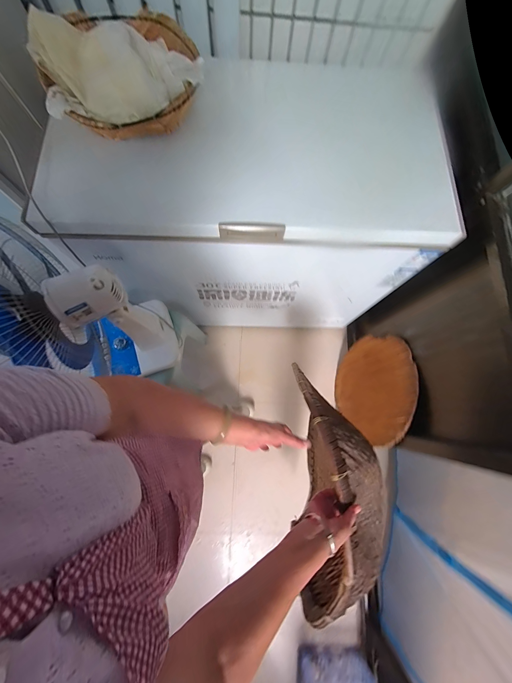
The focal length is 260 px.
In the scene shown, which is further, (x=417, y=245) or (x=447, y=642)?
(x=447, y=642)

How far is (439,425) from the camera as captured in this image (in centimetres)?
81.8

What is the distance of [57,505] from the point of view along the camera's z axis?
0.619 feet

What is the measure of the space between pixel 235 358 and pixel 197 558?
3.052ft

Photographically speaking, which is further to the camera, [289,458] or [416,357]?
[289,458]

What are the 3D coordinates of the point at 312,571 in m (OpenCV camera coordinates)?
(0.089, 0.365, 0.407)

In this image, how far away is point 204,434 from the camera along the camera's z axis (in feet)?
1.39

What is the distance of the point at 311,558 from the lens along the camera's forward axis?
413 mm

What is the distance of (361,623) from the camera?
1.18m

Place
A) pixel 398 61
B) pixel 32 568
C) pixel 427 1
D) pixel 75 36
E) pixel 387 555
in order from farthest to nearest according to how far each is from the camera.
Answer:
1. pixel 387 555
2. pixel 398 61
3. pixel 427 1
4. pixel 75 36
5. pixel 32 568

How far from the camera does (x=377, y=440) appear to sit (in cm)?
101.8

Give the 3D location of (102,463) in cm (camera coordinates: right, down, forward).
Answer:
(-14.8, 11.7, 24.7)

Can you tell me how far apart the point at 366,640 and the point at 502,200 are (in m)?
1.77

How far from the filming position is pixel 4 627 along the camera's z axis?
0.14 meters

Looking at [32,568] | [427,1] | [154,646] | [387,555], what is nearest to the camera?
[32,568]

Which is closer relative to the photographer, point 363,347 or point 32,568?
point 32,568

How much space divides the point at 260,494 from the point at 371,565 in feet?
2.73

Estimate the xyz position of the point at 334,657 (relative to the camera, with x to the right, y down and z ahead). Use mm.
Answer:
(348, 1396, 1135)

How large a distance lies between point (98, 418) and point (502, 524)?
3.512ft

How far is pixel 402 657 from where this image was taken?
1056 millimetres

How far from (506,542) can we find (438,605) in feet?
2.34

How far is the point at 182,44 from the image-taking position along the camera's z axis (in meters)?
0.65

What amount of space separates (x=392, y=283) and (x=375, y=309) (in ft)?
1.49
